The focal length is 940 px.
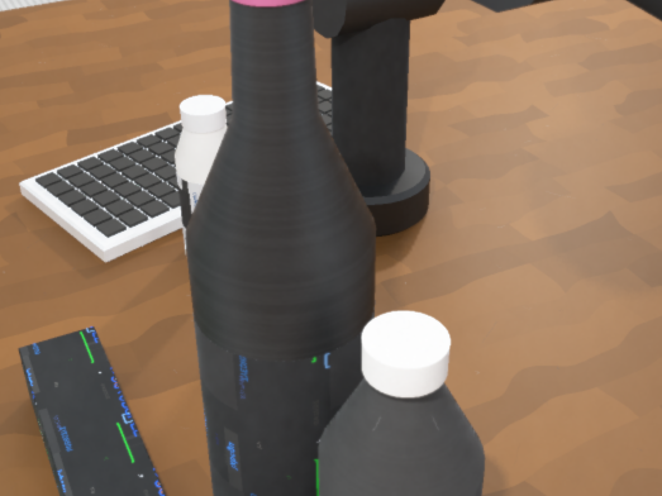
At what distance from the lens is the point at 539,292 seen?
643mm

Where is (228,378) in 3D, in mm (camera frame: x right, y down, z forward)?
(-41, 52, 377)

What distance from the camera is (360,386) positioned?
341mm

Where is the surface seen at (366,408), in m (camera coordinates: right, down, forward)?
(0.012, 0.056, 0.332)

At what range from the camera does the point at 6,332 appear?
612 millimetres

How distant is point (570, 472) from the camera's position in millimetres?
513

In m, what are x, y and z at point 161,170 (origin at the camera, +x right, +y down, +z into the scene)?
(-0.137, -0.063, 0.751)

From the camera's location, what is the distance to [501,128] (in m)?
0.841

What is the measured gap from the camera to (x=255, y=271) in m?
0.342

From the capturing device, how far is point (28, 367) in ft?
1.727

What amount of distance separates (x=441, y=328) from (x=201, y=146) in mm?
329

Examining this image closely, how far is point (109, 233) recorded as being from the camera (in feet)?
2.219

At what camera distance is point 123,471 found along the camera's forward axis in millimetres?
464
